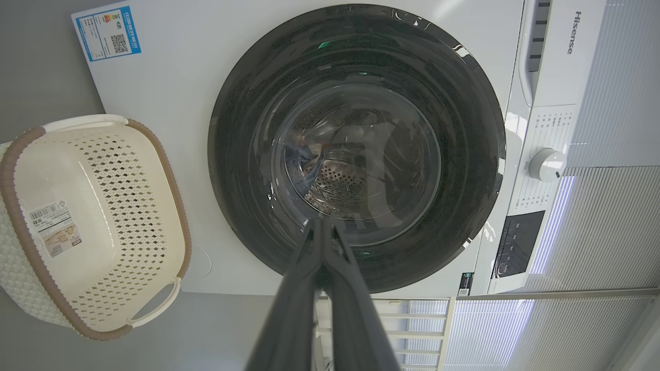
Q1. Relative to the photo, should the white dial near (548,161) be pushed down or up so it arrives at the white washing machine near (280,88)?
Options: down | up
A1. up

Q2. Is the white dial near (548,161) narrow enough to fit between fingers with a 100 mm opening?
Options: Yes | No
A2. Yes

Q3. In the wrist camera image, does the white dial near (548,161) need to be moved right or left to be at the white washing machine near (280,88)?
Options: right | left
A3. left

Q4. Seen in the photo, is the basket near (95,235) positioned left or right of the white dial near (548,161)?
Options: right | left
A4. left

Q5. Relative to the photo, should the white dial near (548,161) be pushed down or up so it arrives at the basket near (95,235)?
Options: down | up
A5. down

